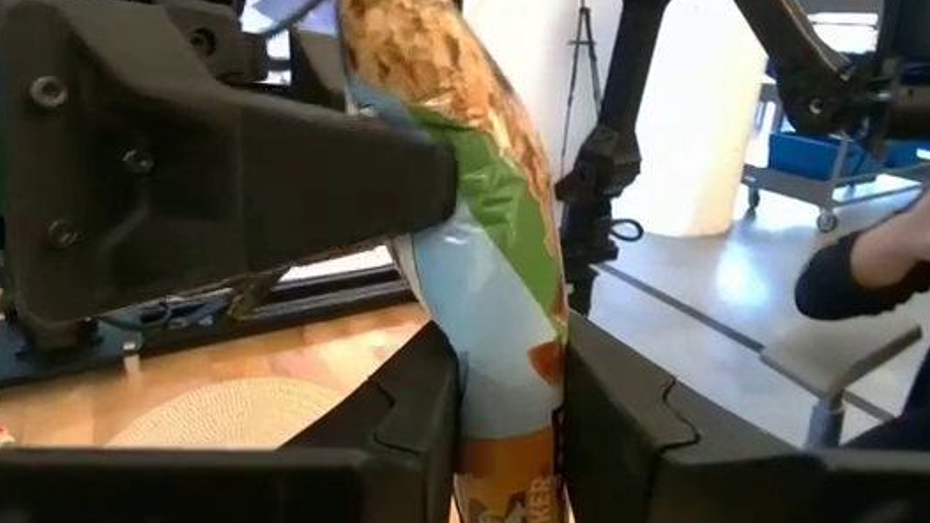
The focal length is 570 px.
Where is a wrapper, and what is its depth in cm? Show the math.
Pixel: (483, 267)
Edge pixels: (394, 241), (552, 200)
Apparent size = √((552 − 394)² + (241 − 200)²) = 163 px
Real size ≈ 2.6 cm
Depth = focal length × real size ÷ apparent size = 570 × 2.6 ÷ 163 = 9.1 cm
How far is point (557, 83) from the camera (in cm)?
385.3
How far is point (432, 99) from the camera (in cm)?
8.6
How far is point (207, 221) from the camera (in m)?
0.105
